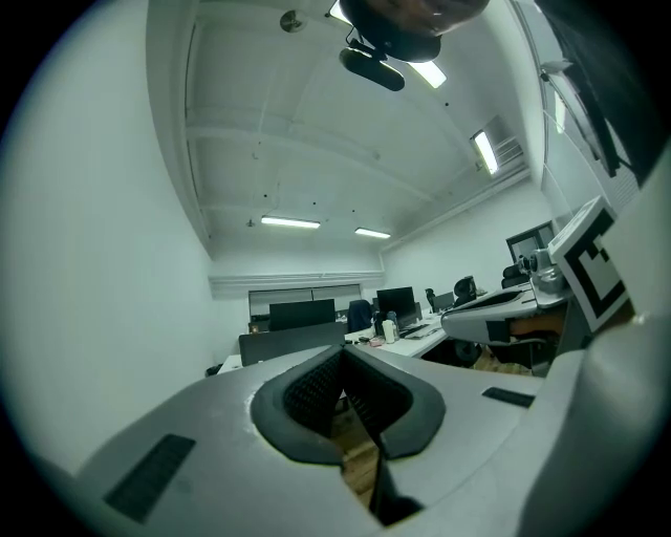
The actual distance between the spot at (441, 155) and the spot at (381, 244) is close to 359 cm.
The spot at (325, 211) and the spot at (355, 329) are 290 cm apart.
The camera is separated from the spot at (381, 244) by 569 cm.
From the lens, the spot at (441, 155) is about 240 cm away.
In this photo, of the spot at (355, 329) and the spot at (274, 241), the more distant one is the spot at (274, 241).
The camera sees the spot at (325, 211) at a depth of 379 cm.
